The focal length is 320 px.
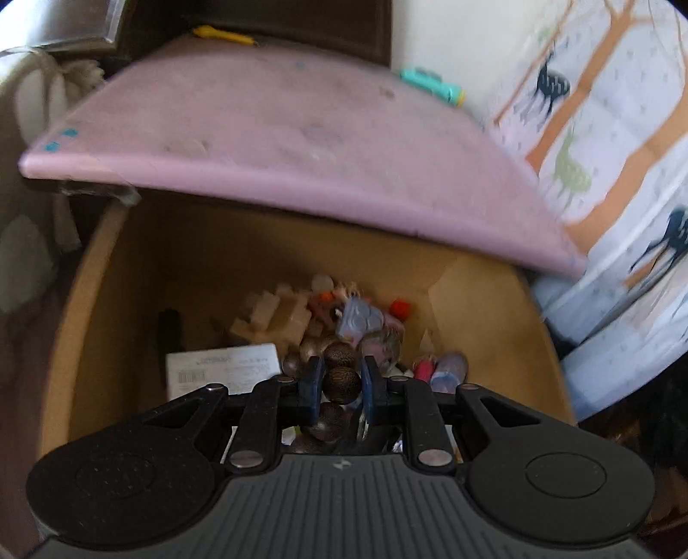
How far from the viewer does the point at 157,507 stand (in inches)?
1.58

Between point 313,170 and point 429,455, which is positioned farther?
point 313,170

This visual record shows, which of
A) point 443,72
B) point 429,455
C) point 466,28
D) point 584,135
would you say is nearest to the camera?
point 429,455

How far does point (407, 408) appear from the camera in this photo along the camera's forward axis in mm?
84

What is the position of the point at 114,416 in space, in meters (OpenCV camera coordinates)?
(-0.151, 0.087, 0.163)

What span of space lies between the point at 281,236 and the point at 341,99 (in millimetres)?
146

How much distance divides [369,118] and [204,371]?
245 mm

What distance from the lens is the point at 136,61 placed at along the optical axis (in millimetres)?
207

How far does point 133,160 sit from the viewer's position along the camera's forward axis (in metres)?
0.130

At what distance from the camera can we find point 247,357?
0.222 meters

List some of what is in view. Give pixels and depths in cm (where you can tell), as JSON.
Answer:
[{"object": "open drawer", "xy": [99, 275], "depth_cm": 14.6}, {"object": "bead string", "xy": [342, 381]}]

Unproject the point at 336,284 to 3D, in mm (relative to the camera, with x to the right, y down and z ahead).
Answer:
(-3, -3, 377)

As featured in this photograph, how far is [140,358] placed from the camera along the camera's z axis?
0.235m

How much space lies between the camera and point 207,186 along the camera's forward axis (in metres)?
0.148

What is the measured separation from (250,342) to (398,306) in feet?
0.636

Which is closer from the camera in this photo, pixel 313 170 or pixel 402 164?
pixel 313 170

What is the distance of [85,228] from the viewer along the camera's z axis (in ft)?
0.507

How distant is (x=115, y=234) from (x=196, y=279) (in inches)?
6.17
